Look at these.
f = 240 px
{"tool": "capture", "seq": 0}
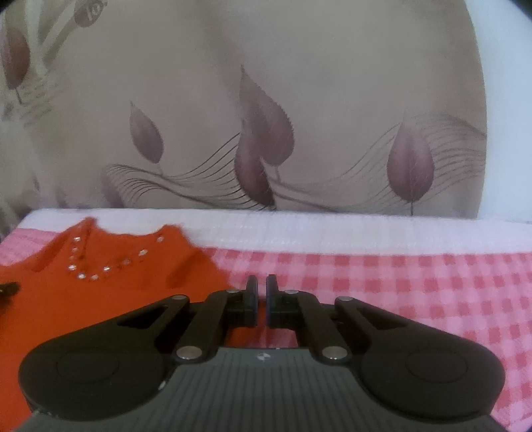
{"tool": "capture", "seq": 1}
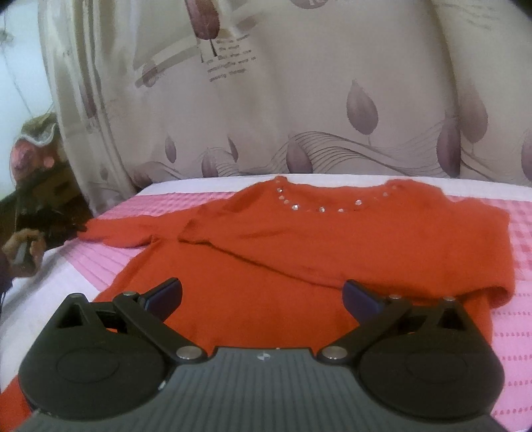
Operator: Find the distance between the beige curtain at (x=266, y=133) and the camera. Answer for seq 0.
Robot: ~22.2 centimeters
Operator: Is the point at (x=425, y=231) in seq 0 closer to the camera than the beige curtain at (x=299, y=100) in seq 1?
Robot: yes
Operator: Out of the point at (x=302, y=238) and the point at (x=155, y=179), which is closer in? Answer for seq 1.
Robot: the point at (x=302, y=238)
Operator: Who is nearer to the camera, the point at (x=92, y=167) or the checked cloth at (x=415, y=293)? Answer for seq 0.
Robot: the checked cloth at (x=415, y=293)
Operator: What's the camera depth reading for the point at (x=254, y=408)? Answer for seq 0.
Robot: ~3.8 centimeters
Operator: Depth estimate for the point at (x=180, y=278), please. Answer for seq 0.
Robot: ~20.4 centimeters
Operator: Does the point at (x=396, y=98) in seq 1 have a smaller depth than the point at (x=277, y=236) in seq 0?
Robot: no
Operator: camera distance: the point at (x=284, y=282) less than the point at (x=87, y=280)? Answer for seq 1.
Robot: yes
